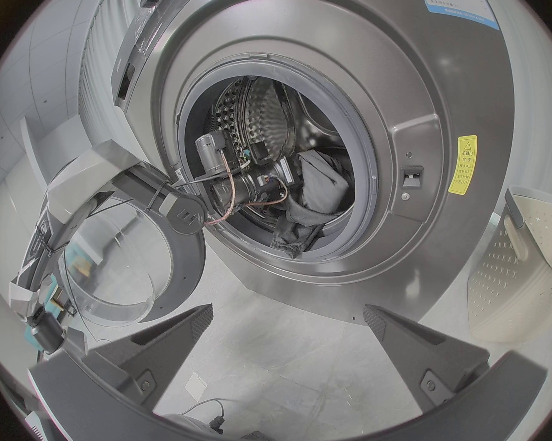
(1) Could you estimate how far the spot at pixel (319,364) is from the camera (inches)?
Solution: 13.7 inches.
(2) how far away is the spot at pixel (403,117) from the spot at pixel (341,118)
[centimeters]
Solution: 5.1 centimeters.
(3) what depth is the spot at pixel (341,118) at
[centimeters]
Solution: 11.7 centimeters.
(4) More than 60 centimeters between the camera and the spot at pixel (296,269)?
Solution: No.
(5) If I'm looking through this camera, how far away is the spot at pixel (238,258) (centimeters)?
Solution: 43.3 centimeters.
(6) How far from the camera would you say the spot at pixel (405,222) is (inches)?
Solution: 5.7 inches.
